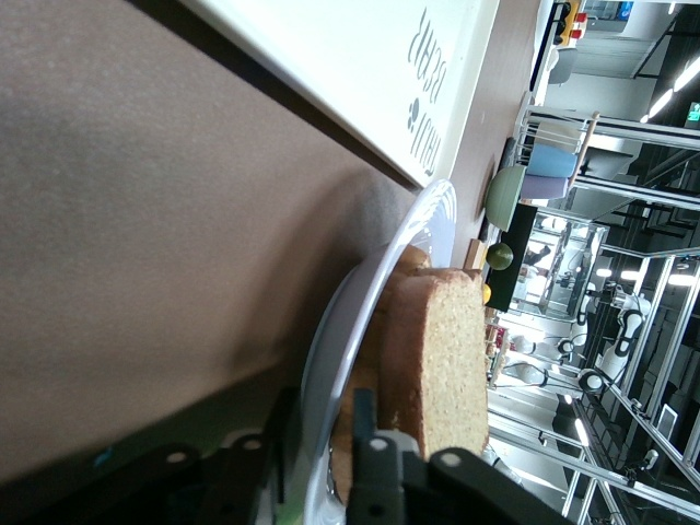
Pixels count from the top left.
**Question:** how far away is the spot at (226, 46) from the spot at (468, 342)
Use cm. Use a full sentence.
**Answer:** Going straight from the spot at (468, 342) to the spot at (226, 46) covers 18.0 cm.

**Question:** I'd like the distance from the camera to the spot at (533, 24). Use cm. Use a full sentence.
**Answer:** The spot at (533, 24) appears at a camera distance of 78.7 cm.

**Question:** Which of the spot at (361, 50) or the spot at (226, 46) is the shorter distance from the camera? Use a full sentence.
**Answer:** From the camera's viewpoint, the closer of the spot at (361, 50) and the spot at (226, 46) is the spot at (226, 46).

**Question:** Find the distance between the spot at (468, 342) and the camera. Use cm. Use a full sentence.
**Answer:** In camera coordinates, the spot at (468, 342) has a depth of 22.5 cm.

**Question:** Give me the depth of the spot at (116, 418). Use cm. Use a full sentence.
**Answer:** Along the camera's viewing axis, the spot at (116, 418) is 10.1 cm out.

